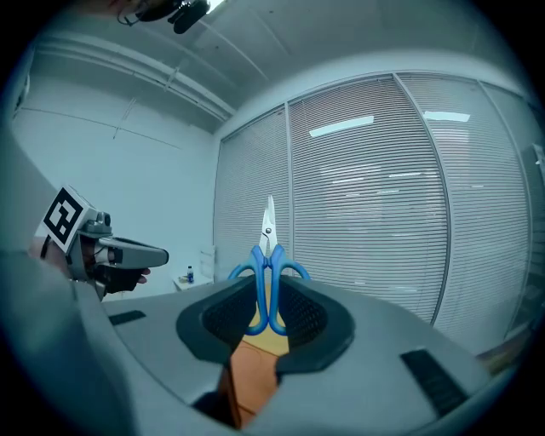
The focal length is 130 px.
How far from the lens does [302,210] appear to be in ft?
3.158

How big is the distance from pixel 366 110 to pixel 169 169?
2.211 metres

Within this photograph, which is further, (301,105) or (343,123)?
(301,105)

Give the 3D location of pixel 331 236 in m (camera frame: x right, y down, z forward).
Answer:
(0.406, 0.144, 0.832)

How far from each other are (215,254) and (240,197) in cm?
83.1

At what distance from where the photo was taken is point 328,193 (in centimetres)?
86.7

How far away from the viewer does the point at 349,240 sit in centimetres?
76.4

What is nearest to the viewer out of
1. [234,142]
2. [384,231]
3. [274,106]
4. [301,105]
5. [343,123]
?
[384,231]

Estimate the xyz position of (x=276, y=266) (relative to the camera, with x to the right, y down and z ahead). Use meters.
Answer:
(0.004, 0.048, 0.115)

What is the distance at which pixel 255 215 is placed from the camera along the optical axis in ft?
4.024

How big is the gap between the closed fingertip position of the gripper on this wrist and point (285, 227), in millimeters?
939

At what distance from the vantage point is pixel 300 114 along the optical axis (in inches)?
40.80

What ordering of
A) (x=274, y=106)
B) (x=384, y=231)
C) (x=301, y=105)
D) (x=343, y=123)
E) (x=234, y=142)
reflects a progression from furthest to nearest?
(x=234, y=142), (x=274, y=106), (x=301, y=105), (x=343, y=123), (x=384, y=231)

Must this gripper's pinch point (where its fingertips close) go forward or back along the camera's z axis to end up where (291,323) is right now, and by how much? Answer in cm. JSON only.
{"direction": "back", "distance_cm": 2.5}

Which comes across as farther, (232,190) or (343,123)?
(232,190)

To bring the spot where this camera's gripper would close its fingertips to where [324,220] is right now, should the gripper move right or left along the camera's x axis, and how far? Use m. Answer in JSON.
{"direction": "right", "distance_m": 0.375}

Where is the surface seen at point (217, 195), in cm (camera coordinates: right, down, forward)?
(-73.2, -26.6, 162.7)

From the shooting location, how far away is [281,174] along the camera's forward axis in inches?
43.55

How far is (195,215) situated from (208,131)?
1.440m

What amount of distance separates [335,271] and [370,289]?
26.9cm

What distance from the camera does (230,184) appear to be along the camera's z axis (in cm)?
149.7

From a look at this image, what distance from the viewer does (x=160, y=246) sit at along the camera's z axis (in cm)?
125.8

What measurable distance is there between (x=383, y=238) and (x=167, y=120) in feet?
8.882

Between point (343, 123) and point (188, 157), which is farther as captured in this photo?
point (188, 157)

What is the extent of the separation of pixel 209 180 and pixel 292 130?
52.26 inches

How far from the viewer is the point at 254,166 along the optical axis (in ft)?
4.270

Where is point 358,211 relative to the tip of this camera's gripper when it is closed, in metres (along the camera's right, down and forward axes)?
(0.565, -0.078, 0.643)
